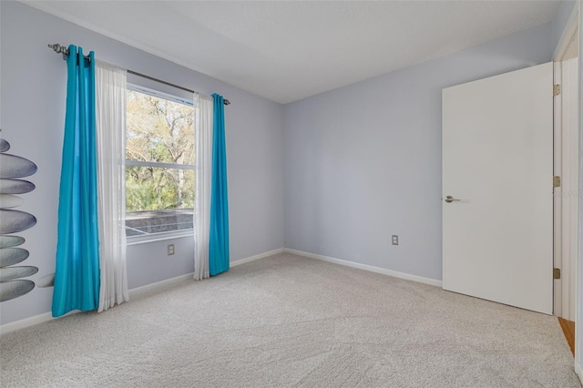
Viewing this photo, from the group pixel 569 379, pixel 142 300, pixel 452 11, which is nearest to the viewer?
pixel 569 379

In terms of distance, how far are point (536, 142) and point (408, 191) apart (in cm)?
118

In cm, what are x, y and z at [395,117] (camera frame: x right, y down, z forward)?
(126, -92, 318)

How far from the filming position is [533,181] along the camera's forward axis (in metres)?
2.25

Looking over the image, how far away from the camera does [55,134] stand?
218cm

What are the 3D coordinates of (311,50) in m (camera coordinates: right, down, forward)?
(0.20, -1.49, 2.73)

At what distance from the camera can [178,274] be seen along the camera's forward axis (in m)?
3.07

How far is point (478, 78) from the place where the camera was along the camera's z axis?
2.63 m

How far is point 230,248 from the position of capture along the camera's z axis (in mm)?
3645

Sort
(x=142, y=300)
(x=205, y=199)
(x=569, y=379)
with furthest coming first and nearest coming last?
(x=205, y=199)
(x=142, y=300)
(x=569, y=379)

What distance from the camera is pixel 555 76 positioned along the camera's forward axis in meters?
2.17

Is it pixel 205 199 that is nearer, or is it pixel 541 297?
pixel 541 297

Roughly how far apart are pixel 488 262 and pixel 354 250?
1.49 m

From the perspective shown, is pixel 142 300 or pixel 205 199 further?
pixel 205 199

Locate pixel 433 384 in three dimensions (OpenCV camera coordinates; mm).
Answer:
(771, 1039, 1433)

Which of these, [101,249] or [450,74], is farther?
[450,74]

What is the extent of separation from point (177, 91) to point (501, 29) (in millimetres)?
3264

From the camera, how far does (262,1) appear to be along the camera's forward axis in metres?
2.00

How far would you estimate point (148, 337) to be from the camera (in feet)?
6.28

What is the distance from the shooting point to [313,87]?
3.72m

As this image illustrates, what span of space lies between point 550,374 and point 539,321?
0.78m

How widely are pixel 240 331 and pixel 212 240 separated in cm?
146

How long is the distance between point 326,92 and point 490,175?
2341 mm
